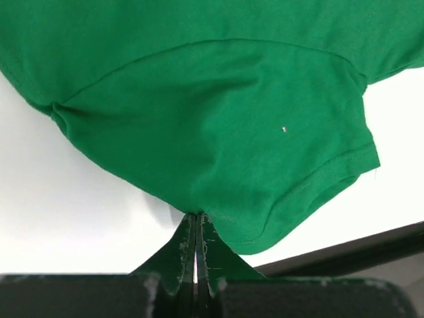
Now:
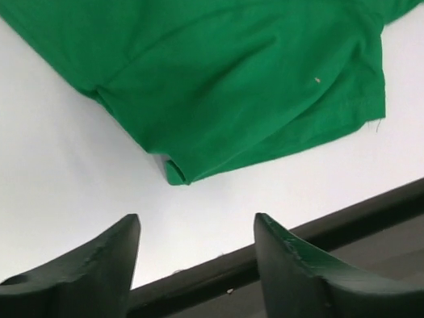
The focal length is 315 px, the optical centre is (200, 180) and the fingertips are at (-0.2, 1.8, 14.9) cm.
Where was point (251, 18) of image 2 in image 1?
[237, 54]
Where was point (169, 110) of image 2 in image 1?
[133, 138]
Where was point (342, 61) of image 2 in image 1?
[324, 117]
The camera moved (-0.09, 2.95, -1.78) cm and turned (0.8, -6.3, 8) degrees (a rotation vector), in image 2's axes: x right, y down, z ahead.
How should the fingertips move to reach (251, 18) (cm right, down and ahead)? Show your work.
In image 1: (237, 54)
Lens distortion: small
With the camera's turn undone = (237, 54) rotated by (-0.8, 6.3, -8) degrees = (254, 51)
Disparity in y = 51 - 18 = 33 px
Pixels from centre = 51 - 180 = -129 px
Depth = (focal length * move down - pixels from centre * move ahead) / disparity = (315 * 2.95 - (-129) * (-1.78)) / 33 = (929.25 - 229.62) / 33 = 699.63 / 33 = 21.2 cm
Right of the camera = (x - centre x) * depth / focal length = (251 - 200) * 21.2 / 315 = 3.4 cm
Down from the camera = (y - centre y) * depth / focal length = (18 - 180) * 21.2 / 315 = -10.9 cm
From the fingertips = (right, down, depth) - fingertips = (3.4, -10.9, 21.2) - (-0.2, 1.8, 14.9) = (3.6, -12.7, 6.3) cm
Between the fingers? no
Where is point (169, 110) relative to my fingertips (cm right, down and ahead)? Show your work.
In image 1: (133, 138)
Lens distortion: small
With the camera's turn undone = (133, 138) rotated by (-0.8, 6.3, -8) degrees = (164, 150)
Disparity in y = 150 - 110 = 40 px
Pixels from centre = 150 - 180 = -30 px
Depth = (focal length * move down - pixels from centre * move ahead) / disparity = (315 * 2.95 - (-30) * (-1.78)) / 40 = (929.25 - 53.4) / 40 = 875.85 / 40 = 21.9 cm
Right of the camera = (x - centre x) * depth / focal length = (169 - 200) * 21.9 / 315 = -2.2 cm
Down from the camera = (y - centre y) * depth / focal length = (110 - 180) * 21.9 / 315 = -4.9 cm
From the fingertips = (right, down, depth) - fingertips = (-2.2, -4.9, 21.9) - (-0.2, 1.8, 14.9) = (-2.0, -6.7, 7.0) cm
Between the fingers? no
